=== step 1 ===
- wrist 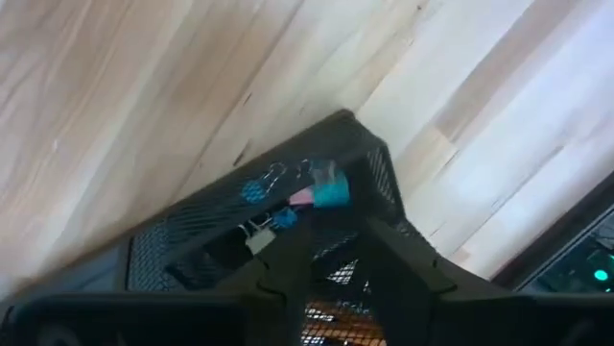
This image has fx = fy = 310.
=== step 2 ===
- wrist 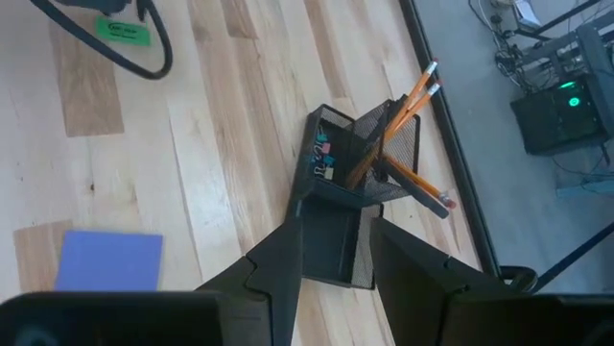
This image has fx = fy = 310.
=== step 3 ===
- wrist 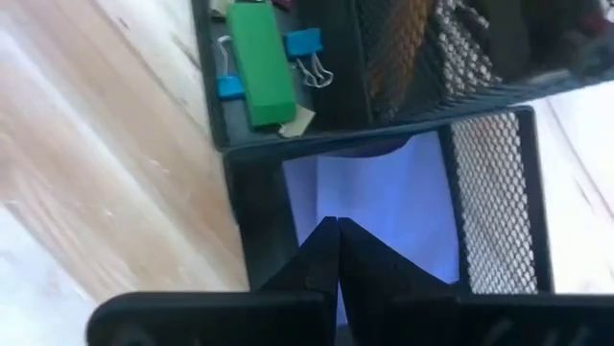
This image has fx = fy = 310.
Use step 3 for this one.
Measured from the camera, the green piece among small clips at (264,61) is 13 cm away.
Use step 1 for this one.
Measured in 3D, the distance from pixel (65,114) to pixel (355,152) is 12 cm.
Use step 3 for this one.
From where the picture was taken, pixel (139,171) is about 13 cm away.
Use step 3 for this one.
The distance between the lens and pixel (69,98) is 12 cm.
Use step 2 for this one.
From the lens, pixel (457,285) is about 6 cm away.
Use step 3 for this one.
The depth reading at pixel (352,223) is 10 cm.
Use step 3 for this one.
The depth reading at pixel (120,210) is 13 cm.
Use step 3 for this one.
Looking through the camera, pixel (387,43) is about 11 cm away.
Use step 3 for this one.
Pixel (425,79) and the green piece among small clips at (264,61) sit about 6 cm from each other.
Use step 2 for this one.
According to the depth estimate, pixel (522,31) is 267 cm from the camera.
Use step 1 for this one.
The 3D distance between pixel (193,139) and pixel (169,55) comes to 4 cm.
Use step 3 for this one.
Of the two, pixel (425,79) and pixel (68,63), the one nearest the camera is pixel (425,79).
